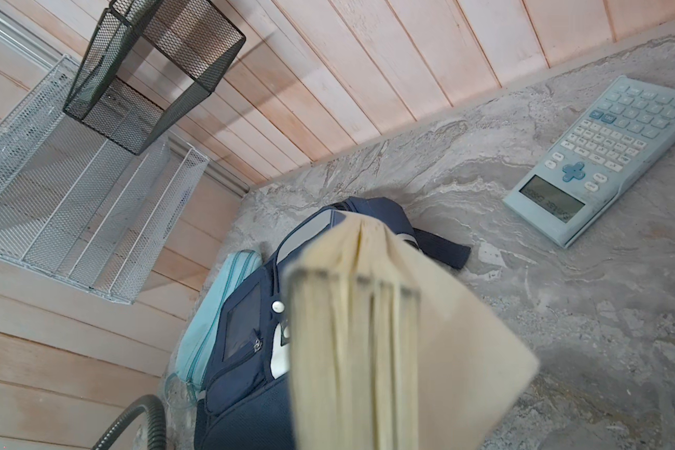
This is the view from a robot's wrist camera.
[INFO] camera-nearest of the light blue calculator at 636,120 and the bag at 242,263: the light blue calculator
